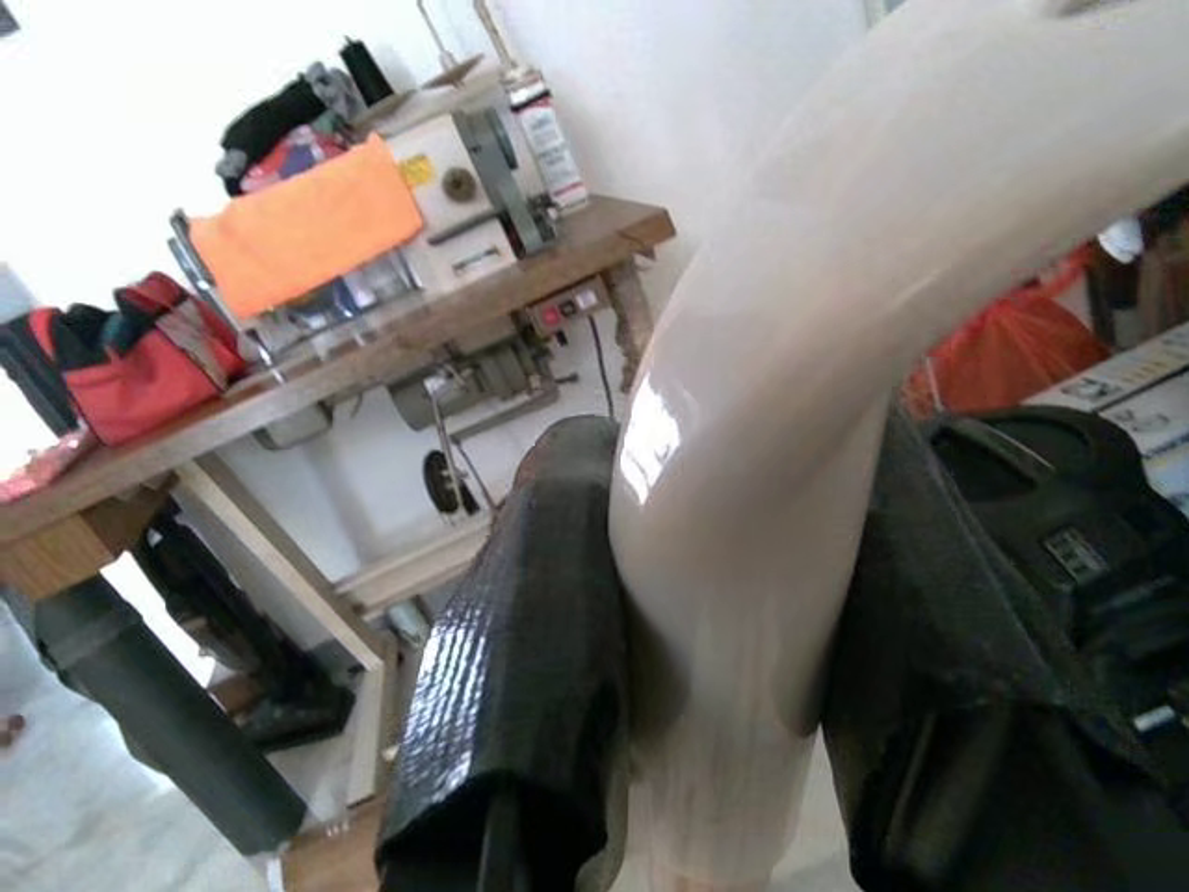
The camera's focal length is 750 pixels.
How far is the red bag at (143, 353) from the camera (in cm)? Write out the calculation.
True size ≈ 16.1 cm
Edges: (115, 299), (177, 416)
Apparent size = √((177 - 115)² + (416 - 299)²) = 132 px
Distance = focal length · true size / apparent size = 750 · 16.1 / 132 = 91.5 cm
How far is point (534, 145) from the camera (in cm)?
113.6
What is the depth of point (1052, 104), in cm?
6.4
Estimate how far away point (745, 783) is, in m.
0.081
